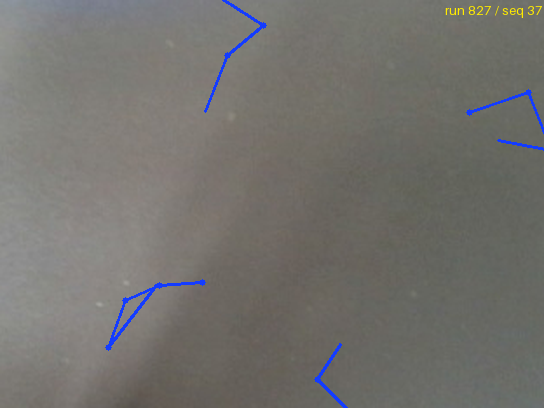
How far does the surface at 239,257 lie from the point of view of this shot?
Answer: 15.2 cm
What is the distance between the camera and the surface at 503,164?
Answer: 16.4 cm
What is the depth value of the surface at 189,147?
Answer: 14.9 cm
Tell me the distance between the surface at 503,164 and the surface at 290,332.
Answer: 6.1 cm
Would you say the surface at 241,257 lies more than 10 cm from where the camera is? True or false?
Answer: true
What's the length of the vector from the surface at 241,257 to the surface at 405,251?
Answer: 3.8 cm
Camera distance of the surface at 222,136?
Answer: 15.0 cm
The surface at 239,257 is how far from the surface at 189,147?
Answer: 2.7 cm
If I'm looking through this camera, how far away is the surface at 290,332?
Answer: 15.6 cm
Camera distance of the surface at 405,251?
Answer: 16.0 cm
